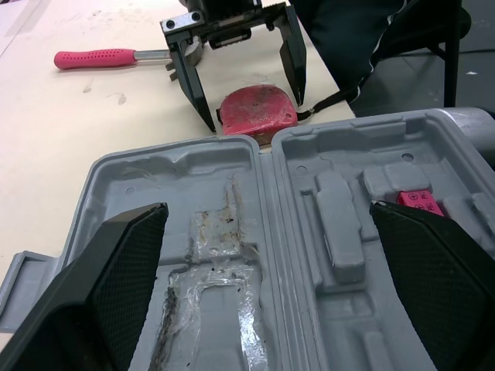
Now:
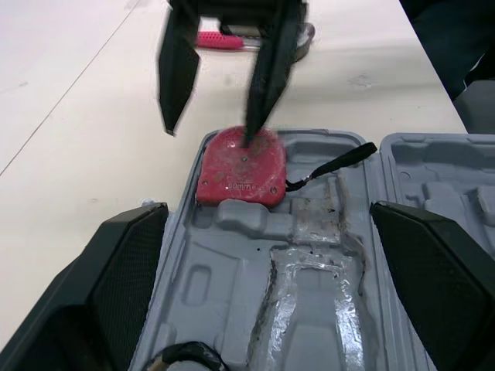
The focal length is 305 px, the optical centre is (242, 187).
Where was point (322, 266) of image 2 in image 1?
[224, 281]
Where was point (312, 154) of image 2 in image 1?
[209, 163]
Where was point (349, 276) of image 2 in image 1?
[252, 286]
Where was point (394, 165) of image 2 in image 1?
[284, 161]
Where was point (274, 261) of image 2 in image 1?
[173, 288]
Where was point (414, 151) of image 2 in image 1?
[304, 144]
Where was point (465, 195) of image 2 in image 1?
[356, 180]
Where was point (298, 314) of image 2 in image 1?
[202, 340]
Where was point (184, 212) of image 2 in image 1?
[72, 251]
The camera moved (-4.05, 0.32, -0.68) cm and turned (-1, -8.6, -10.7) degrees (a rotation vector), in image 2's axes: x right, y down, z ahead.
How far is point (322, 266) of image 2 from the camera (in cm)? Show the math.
In image 1: (224, 281)
Lens distortion: small
Without the rotation = (224, 281) rotated by (1, 8.6, 10.7) degrees = (253, 274)
Parallax in x = 253 - 322 = -69 px
Pixels from centre = 253 - 242 = 11 px
Depth = (focal length * move right - pixels from centre * move ahead) / parallax = (305 * (-4.05) - 11 * (-0.68)) / (-69) = (-1235.25 - (-7.48)) / (-69) = -1227.77 / (-69) = 17.8 cm
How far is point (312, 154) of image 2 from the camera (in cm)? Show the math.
In image 1: (209, 163)
Lens distortion: small
Without the rotation = (209, 163) rotated by (1, 8.6, 10.7) degrees = (260, 156)
Parallax in x = 260 - 312 = -52 px
Pixels from centre = 260 - 242 = 18 px
Depth = (focal length * move right - pixels from centre * move ahead) / parallax = (305 * (-4.05) - 18 * (-0.68)) / (-52) = (-1235.25 - (-12.24)) / (-52) = -1223.01 / (-52) = 23.5 cm
